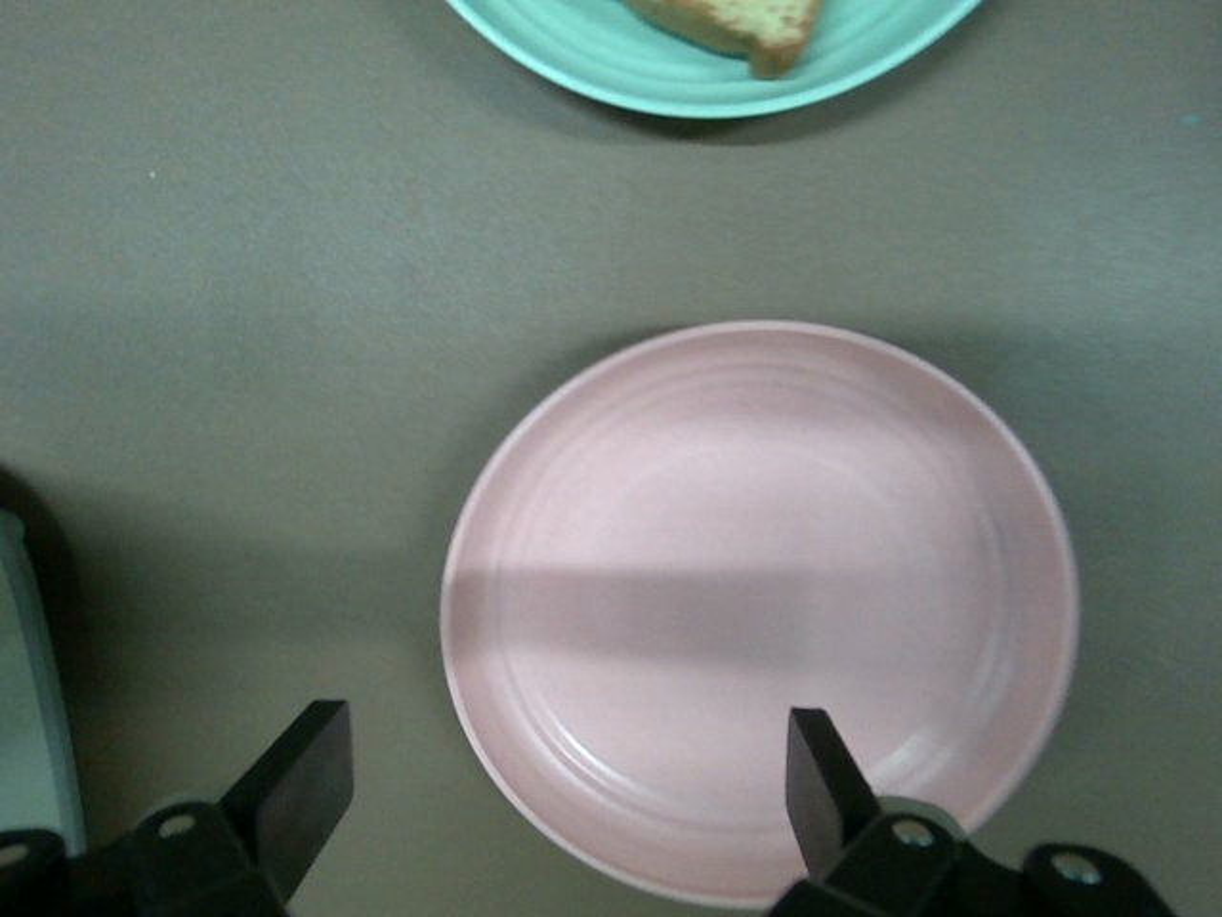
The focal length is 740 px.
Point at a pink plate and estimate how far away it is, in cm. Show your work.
Pixel: (753, 520)
Edge pixels: (459, 711), (1050, 498)
Span in the image = √((1050 - 459)² + (711 - 498)²) = 628 px
True span ≈ 20.0 cm
Depth = focal length · true span / span in the image = 740 · 20.0 / 628 = 23.6 cm
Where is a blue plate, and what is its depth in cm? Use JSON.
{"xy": [596, 48], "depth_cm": 21.4}
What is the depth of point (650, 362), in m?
0.23
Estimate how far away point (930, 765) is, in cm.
25.7
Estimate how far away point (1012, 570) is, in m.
0.25
